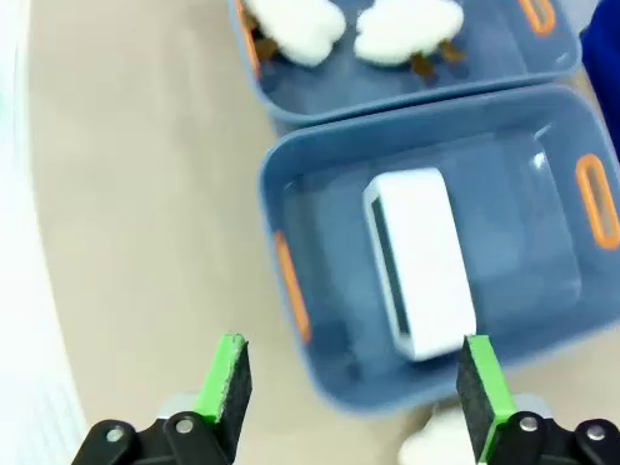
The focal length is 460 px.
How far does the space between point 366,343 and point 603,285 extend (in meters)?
0.200

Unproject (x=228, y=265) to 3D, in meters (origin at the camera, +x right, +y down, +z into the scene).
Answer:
(-0.063, 0.025, 0.347)

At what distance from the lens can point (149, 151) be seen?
357 mm

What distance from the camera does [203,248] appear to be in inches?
13.72

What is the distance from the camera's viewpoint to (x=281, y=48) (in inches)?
14.04

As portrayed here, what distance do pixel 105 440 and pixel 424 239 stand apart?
10.08 inches

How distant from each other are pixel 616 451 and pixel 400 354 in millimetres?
255

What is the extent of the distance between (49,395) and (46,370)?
3.3 centimetres

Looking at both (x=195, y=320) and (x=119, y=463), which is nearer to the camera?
(x=119, y=463)

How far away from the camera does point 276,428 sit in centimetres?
33.9

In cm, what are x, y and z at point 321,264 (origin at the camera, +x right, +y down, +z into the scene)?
(0.9, 2.4, 34.7)

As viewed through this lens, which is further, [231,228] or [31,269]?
[31,269]

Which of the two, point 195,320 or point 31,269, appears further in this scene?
point 31,269

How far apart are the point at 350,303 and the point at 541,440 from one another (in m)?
0.259

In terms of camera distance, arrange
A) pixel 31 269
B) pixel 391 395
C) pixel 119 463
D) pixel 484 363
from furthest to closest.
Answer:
pixel 31 269, pixel 391 395, pixel 484 363, pixel 119 463

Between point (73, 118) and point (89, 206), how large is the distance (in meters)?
0.084

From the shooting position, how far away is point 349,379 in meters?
0.317

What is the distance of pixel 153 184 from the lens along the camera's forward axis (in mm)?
354

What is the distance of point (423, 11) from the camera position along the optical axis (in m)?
0.347

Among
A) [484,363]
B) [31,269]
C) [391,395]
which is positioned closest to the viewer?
[484,363]

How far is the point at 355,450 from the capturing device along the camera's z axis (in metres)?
0.337

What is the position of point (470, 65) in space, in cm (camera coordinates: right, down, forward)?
(14.2, -15.0, 37.2)

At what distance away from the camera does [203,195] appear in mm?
353
